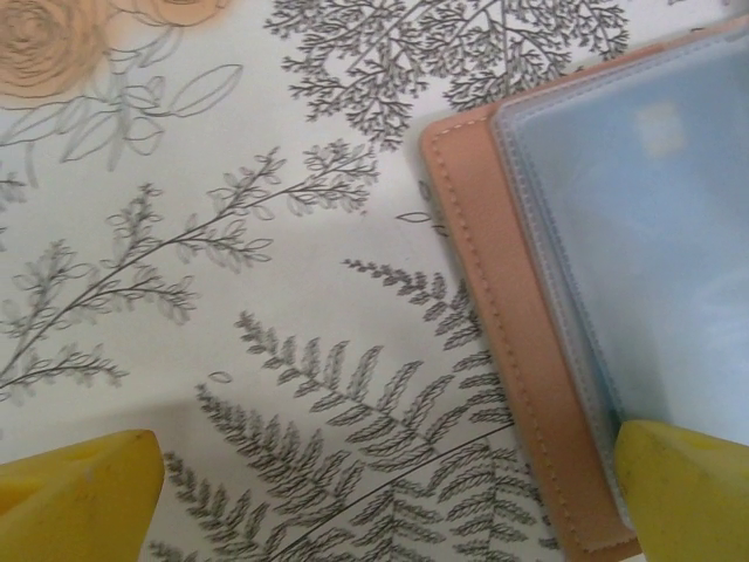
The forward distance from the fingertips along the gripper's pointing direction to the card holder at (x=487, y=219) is 32 mm.
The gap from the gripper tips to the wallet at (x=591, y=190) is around 74 mm.
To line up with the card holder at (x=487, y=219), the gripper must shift right.
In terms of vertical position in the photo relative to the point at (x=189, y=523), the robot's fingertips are further up.
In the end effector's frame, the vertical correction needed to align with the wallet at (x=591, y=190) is 45 mm up.
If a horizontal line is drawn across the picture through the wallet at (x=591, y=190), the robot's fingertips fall below it.
